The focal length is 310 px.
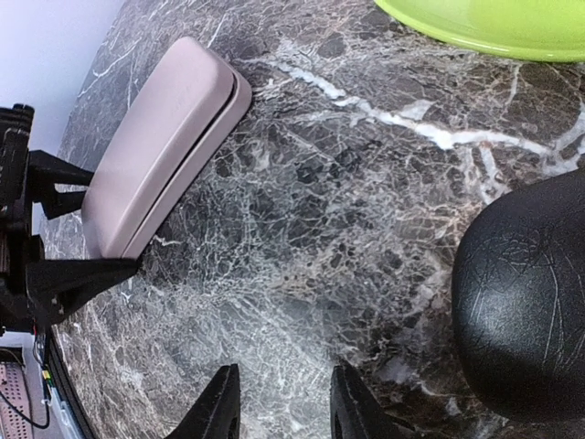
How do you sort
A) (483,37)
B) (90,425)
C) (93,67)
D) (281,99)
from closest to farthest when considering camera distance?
(483,37) < (281,99) < (90,425) < (93,67)

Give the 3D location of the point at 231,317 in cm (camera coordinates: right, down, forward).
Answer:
(-2.5, 4.7, 14.5)

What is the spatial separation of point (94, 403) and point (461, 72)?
379mm

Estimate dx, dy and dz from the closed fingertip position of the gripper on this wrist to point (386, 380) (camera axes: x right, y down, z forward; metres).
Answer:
(0.036, 0.005, 0.003)

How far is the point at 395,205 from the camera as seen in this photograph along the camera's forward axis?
108 mm

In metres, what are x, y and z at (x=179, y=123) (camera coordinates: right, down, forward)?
(-0.055, -0.051, 0.153)

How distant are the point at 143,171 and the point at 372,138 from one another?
0.127 meters

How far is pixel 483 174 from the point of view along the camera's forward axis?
0.296 feet

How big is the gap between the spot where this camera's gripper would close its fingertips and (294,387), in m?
0.030

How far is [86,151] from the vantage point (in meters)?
0.356

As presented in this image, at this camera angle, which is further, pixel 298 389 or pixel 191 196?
pixel 191 196

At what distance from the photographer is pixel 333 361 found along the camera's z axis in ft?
0.364

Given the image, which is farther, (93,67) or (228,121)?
(93,67)

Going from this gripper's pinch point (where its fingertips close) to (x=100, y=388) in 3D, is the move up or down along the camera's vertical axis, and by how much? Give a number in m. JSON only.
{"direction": "down", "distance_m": 0.105}

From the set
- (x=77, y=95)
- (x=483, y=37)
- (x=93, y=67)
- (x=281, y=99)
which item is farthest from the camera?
(x=77, y=95)

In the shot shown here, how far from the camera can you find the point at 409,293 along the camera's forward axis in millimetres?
100

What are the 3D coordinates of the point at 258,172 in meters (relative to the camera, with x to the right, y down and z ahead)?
(-0.013, -0.023, 0.152)

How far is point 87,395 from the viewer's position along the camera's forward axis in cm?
25.0

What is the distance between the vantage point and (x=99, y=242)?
191mm

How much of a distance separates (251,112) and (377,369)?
0.452 ft

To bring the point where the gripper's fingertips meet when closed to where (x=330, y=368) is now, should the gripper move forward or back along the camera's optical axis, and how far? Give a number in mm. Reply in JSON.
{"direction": "forward", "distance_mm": 17}

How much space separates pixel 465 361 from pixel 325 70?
13.2cm

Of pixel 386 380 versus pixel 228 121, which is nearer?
pixel 386 380

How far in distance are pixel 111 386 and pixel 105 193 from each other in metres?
0.163

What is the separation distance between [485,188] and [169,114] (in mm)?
157

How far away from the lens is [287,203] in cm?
13.8

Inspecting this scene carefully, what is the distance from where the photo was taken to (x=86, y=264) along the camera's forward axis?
0.172 m
